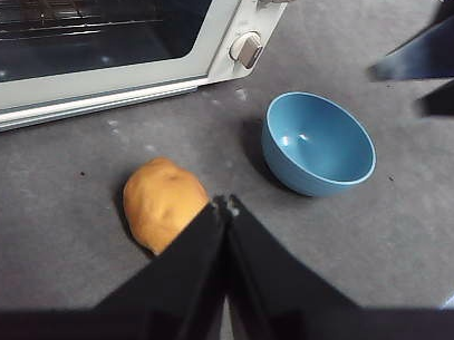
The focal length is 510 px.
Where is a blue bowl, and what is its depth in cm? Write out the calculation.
Location: (319, 151)
Edges: (262, 144), (372, 144)
Size in pixels = 372 − 262 = 110 px
Real size ≈ 11.8 cm
Distance = focal length × real size ÷ size in pixels = 510 × 11.8 ÷ 110 = 54.7 cm
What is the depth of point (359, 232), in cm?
51.7
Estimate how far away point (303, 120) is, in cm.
56.0
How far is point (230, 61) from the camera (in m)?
0.541
